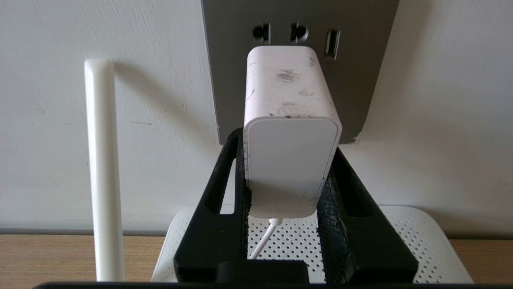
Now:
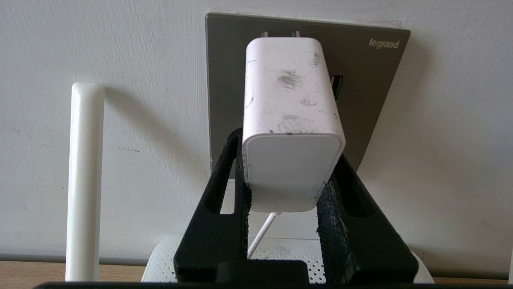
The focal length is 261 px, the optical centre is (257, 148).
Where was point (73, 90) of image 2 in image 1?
[86, 68]
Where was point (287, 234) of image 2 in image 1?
hidden
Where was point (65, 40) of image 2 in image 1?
[74, 19]
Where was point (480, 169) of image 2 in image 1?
[492, 123]
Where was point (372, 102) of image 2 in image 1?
[371, 56]
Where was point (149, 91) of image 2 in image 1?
[154, 63]
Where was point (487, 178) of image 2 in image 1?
[500, 132]
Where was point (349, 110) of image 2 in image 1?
[348, 66]
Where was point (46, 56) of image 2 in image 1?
[58, 36]
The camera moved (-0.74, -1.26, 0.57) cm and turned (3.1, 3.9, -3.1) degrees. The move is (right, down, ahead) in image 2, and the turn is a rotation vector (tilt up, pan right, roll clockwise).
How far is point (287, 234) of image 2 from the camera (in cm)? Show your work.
In image 1: hidden, so can't triangulate
Depth ≈ 21.6 cm
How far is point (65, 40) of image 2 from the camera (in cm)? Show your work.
In image 1: (74, 19)
Lens distortion: small
Corrected for the turn = (74, 19) rotated by (-3.1, -3.9, 3.1) degrees = (59, 20)
Parallax in y = 20 - 40 = -20 px
Pixels from centre = 20 - 148 = -128 px
Depth = (focal length * move down - pixels from centre * move ahead) / parallax = (261 * (-1.26) - (-128) * 0.57) / (-20) = (-328.86 - (-72.96)) / (-20) = -255.9 / (-20) = 12.8 cm
